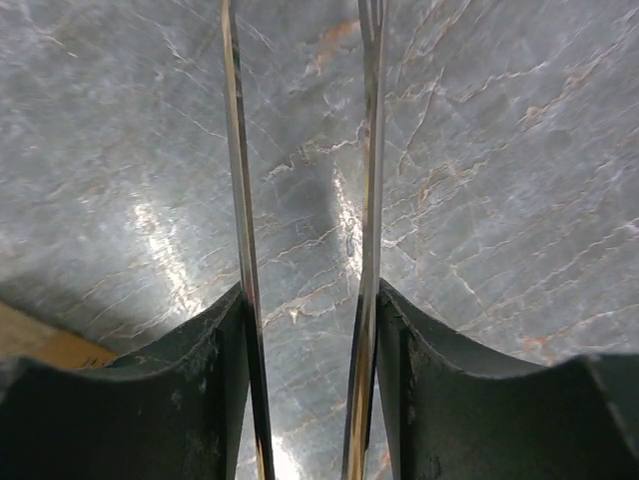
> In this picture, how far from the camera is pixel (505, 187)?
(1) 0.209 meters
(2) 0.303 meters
(1) 0.209 meters
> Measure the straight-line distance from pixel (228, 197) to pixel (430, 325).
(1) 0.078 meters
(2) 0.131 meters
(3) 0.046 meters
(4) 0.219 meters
(2) 0.131 meters
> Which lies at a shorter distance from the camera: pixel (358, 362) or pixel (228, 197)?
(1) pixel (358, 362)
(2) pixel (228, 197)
(2) pixel (228, 197)
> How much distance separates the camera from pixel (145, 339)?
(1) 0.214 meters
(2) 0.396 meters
(1) 0.214 meters
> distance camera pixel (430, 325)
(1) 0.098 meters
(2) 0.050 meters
(1) 0.098 meters
